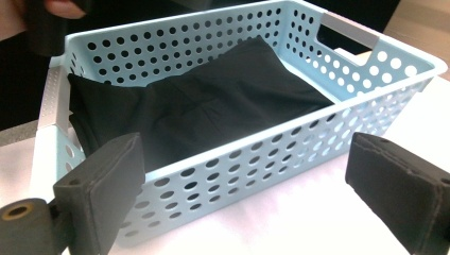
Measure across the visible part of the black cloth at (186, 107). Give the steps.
Physical size ≈ 22.9 cm
Opposite edges: (75, 129), (307, 84)
Apparent size = sqrt((307 - 75)^2 + (129 - 84)^2) = 236 px
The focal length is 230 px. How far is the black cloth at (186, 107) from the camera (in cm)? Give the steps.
Depth = focal length * physical size / apparent size = 230 * 22.9 / 236 = 22.3 cm
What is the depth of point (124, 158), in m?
0.076
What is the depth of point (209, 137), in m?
0.216
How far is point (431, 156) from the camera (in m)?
0.219
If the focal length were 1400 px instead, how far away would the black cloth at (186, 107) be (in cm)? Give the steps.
Depth = focal length * physical size / apparent size = 1400 * 22.9 / 236 = 135.8 cm
